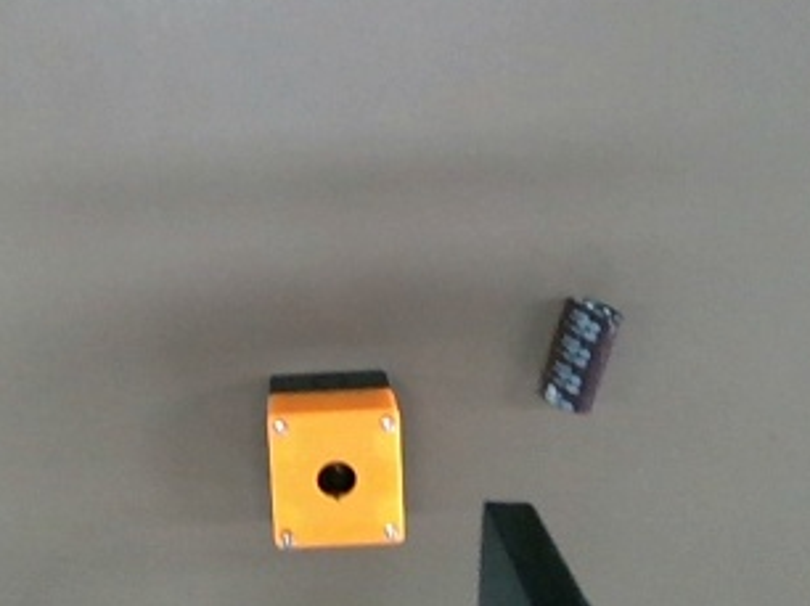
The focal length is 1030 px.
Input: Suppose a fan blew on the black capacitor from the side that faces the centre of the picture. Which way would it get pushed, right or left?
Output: right
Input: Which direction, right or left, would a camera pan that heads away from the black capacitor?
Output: left
